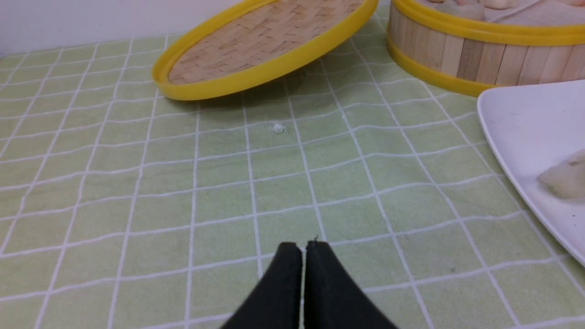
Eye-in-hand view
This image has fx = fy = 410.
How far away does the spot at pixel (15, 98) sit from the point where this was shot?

The spot at pixel (15, 98) lies at roughly 18.8 inches from the camera.

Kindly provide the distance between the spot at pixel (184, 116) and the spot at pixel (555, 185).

As the crow flies, the spot at pixel (184, 116) to the spot at pixel (555, 185) is 13.0 inches.

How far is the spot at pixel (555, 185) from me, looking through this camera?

The distance between the camera and the spot at pixel (555, 185) comes out to 11.2 inches.

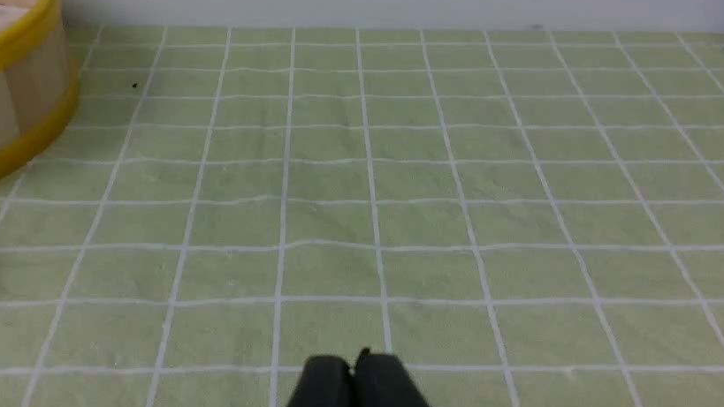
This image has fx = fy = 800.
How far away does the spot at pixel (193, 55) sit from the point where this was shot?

The spot at pixel (193, 55) lies at roughly 22.2 inches from the camera.

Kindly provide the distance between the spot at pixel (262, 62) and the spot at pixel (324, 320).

As the crow flies, the spot at pixel (262, 62) to the spot at pixel (324, 320) is 10.4 inches.

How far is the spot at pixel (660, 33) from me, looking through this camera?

The distance between the camera and the spot at pixel (660, 33) comes out to 24.2 inches.

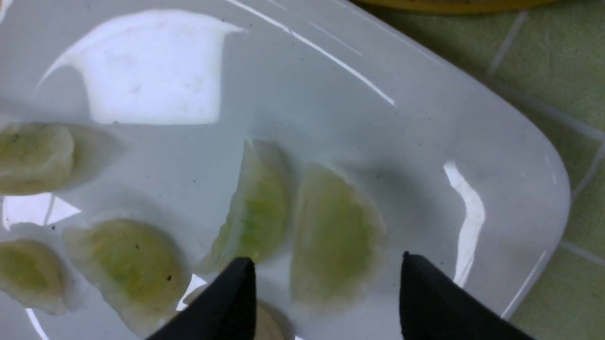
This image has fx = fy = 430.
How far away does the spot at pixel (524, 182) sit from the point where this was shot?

The spot at pixel (524, 182) lies at roughly 5.4 inches from the camera.

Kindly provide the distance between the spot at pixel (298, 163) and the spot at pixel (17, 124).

As the crow flies, the spot at pixel (298, 163) to the spot at pixel (17, 124) is 4.9 inches.

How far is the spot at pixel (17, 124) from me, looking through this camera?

The distance between the camera and the spot at pixel (17, 124) comes out to 7.4 inches.

